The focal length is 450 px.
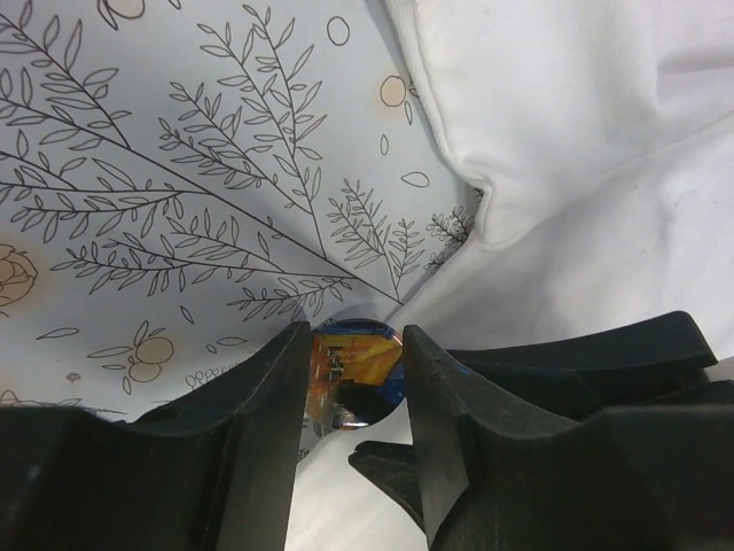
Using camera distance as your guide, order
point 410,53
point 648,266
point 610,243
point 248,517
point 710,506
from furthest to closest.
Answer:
point 648,266 → point 610,243 → point 410,53 → point 248,517 → point 710,506

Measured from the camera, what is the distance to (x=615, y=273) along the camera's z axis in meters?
0.240

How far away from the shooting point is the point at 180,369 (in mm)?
134

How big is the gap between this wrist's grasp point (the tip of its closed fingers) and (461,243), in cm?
5.3

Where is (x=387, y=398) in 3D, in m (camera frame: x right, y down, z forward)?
(0.010, 0.043, 0.162)

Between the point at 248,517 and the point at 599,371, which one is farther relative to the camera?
the point at 599,371

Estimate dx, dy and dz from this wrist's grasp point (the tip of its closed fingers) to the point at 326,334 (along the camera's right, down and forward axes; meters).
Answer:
(-0.009, 0.001, 0.004)

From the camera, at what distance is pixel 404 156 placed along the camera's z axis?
0.133 metres

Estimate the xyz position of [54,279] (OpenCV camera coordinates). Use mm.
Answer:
(-70, 0, 103)

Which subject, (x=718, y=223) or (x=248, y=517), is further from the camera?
(x=718, y=223)

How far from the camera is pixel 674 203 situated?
0.764 ft

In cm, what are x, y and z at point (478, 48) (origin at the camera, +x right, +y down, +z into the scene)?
(3.4, -6.5, 12.6)

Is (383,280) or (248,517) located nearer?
(248,517)

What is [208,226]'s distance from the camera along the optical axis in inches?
4.52

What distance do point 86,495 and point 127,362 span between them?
0.325 ft

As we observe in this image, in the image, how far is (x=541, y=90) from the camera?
145 millimetres

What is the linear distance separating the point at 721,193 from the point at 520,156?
18.0 centimetres

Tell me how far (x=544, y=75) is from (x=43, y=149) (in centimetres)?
14.0

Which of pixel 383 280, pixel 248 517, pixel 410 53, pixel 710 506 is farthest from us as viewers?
pixel 383 280

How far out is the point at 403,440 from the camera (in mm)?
206

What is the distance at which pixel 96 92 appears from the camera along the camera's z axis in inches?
3.49

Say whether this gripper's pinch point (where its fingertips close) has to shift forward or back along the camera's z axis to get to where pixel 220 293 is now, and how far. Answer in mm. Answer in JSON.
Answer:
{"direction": "back", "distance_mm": 22}

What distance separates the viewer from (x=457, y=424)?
0.229 ft

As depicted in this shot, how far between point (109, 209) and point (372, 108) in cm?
7.0

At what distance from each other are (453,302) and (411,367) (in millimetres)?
66

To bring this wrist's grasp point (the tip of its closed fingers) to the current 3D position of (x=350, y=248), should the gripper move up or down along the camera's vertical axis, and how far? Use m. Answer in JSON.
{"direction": "up", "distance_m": 0.028}

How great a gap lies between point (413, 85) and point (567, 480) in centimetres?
10.9
